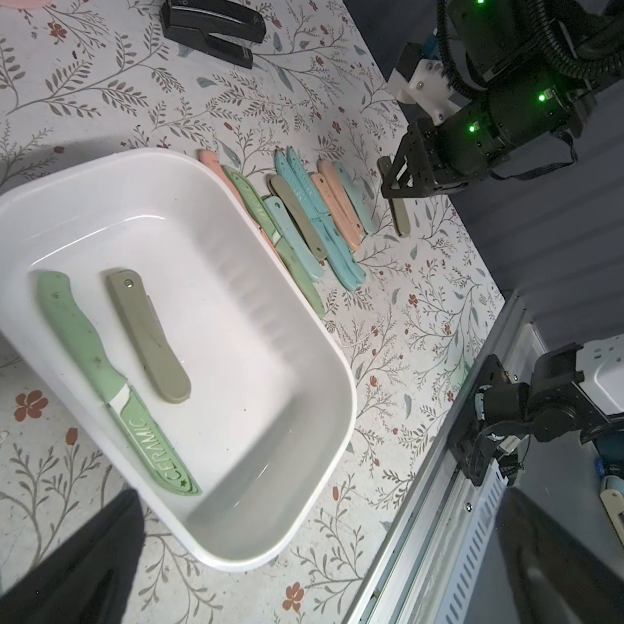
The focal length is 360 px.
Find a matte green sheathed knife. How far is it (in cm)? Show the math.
Pixel: (73, 327)
Edges: (41, 272), (178, 493)
Size in the image = sqrt((178 - 41)^2 + (493 - 272)^2) = 260 px
Actual size ≈ 16.6 cm
Distance from the camera = focal length * actual size / size in the image = 360 * 16.6 / 260 = 23.0 cm
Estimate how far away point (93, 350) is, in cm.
24.0
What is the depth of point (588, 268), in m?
0.638
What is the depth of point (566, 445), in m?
0.658
